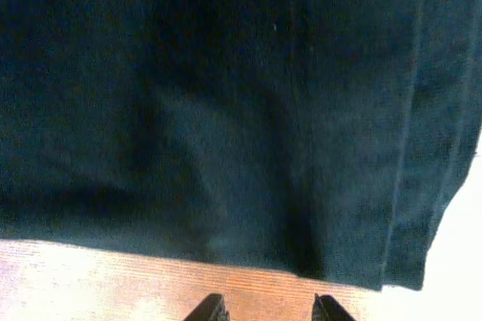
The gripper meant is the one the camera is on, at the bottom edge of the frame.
In the direction the gripper is pointing, how far off is the black fabric at 231,132 (centimeters)? Digits only.
0.6

does the gripper's pointing line pass within 2.9 cm of the black fabric at 231,132
Write 1 for yes and 0 for no.
0

